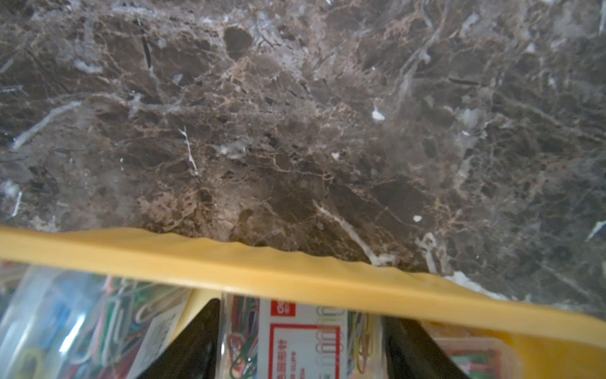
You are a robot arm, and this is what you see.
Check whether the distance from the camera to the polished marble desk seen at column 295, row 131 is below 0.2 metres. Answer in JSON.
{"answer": true}

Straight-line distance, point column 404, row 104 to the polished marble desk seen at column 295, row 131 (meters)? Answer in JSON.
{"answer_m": 0.062}

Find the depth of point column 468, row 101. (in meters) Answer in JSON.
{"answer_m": 0.119}

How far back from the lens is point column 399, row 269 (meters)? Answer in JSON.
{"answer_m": 0.115}

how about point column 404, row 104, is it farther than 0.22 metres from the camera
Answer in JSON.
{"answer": false}

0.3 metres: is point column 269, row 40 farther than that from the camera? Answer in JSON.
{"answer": false}

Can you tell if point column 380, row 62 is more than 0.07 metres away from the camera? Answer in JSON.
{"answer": true}

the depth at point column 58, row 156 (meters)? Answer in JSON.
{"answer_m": 0.112}

